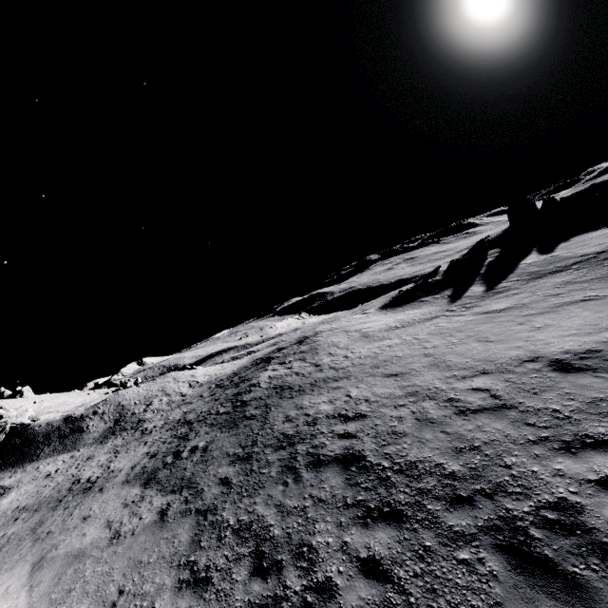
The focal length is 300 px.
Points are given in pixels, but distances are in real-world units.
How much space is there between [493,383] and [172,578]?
31.2 feet

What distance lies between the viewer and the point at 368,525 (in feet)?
19.5

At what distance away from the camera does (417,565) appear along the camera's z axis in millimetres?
4891

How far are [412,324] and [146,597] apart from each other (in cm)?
1772

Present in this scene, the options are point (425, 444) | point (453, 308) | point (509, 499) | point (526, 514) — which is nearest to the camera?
point (526, 514)

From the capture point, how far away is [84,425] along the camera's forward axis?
27.5 m

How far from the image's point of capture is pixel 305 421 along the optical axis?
1130 centimetres

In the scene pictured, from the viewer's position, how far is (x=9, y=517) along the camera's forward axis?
15.4 m

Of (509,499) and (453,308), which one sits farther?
(453,308)

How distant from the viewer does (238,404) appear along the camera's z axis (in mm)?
16391

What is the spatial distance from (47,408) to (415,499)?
68657 millimetres

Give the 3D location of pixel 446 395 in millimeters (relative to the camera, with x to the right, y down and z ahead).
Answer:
(4351, 2808, 9312)

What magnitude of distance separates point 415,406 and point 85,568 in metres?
10.1

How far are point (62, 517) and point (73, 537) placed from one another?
335 centimetres

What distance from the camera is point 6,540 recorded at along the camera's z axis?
1254 centimetres

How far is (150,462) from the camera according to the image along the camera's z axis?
14133 mm

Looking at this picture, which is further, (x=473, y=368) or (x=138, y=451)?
(x=138, y=451)

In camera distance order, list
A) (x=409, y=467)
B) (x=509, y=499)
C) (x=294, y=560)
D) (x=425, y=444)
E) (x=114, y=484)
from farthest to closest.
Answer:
(x=114, y=484), (x=425, y=444), (x=409, y=467), (x=294, y=560), (x=509, y=499)

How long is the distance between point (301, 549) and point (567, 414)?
637 cm

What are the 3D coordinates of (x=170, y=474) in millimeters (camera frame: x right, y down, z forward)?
(-5159, 6591, 11750)

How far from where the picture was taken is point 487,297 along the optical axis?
1969 cm

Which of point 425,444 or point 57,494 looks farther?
point 57,494

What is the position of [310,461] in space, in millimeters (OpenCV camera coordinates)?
(177, 4497, 8695)
